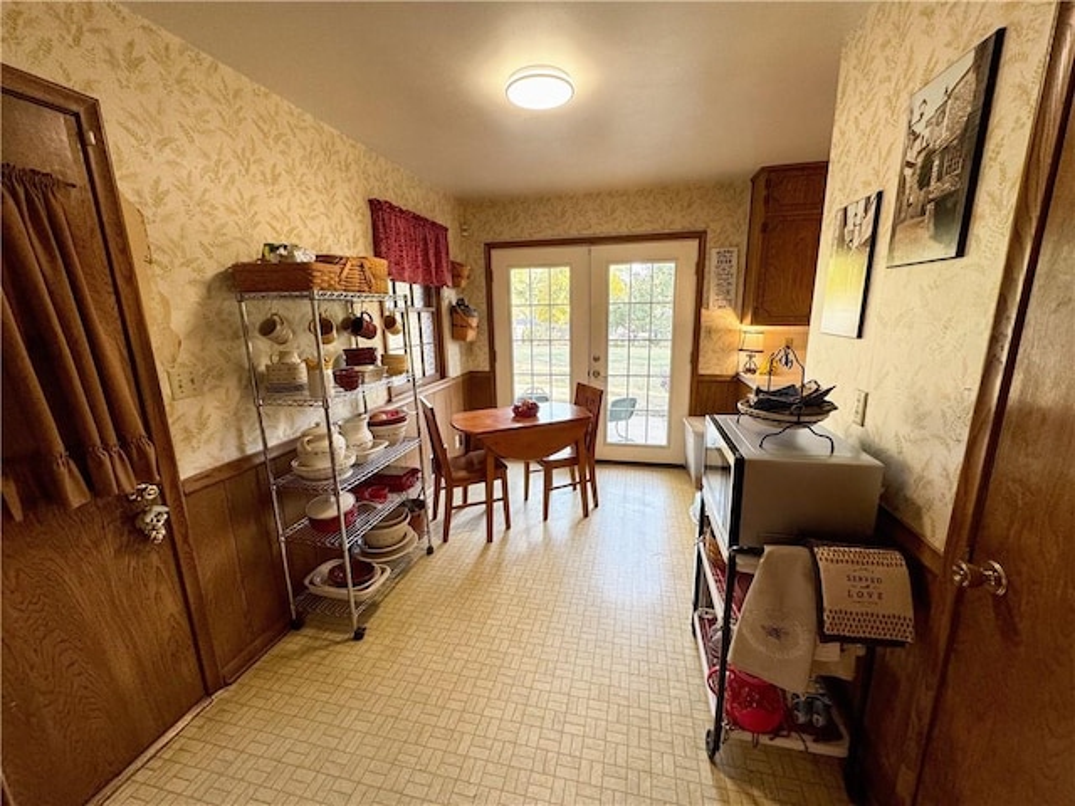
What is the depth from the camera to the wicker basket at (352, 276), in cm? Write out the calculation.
Opposite edges: (315, 262), (388, 266)
True size across the view ≈ 34.0 cm
Size in the image = sqrt((388 - 315)^2 + (266 - 262)^2) = 73 px
Focal length ≈ 430 px
Distance from the camera = focal length * true size / size in the image = 430 * 34.0 / 73 = 200.3 cm
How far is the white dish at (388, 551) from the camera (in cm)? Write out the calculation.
Opposite edges: (362, 558), (415, 531)
True size across the view ≈ 31.9 cm
Size in the image = sqrt((415 - 362)^2 + (558 - 531)^2) = 59 px
Distance from the camera = focal length * true size / size in the image = 430 * 31.9 / 59 = 232.5 cm
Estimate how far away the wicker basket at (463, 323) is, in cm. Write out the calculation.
Opposite edges: (459, 309), (459, 342)
True size across the view ≈ 28.7 cm
Size in the image = 342 - 309 = 33 px
Distance from the camera = focal length * true size / size in the image = 430 * 28.7 / 33 = 374.0 cm
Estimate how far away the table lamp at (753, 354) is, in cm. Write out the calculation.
Opposite edges: (755, 329), (746, 374)
True size across the view ≈ 38.1 cm
Size in the image = sqrt((755 - 746)^2 + (374 - 329)^2) = 46 px
Distance from the camera = focal length * true size / size in the image = 430 * 38.1 / 46 = 356.2 cm
